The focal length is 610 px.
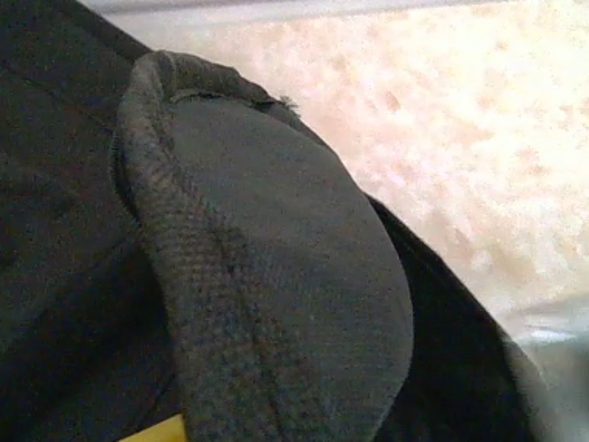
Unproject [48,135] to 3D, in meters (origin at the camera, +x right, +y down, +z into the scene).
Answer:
(-0.119, -0.042, 0.284)

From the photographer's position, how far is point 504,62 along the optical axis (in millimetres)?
513

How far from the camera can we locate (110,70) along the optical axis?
29.6 cm

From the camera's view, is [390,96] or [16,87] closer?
[16,87]

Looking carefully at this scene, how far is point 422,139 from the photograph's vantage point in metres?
0.45

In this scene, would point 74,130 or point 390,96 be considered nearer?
point 74,130

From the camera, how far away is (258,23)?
0.45m

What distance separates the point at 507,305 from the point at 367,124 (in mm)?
154

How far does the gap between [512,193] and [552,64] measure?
0.482 feet

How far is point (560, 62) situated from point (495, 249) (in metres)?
0.20

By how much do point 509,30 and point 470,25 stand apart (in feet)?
0.12

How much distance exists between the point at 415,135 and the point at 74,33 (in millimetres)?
251

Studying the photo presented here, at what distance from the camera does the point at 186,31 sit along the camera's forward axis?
42.4 centimetres

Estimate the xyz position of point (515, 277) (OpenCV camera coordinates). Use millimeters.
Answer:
(148, 38, 426)

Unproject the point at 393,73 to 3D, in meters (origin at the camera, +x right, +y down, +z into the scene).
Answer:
(0.074, -0.112, 0.468)

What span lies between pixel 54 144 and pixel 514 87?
1.216 feet

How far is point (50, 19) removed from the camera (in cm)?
29.9

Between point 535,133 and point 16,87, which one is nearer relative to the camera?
point 16,87

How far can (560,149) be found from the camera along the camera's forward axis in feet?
1.61

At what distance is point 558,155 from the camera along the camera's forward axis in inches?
19.18

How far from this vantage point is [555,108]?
0.51m
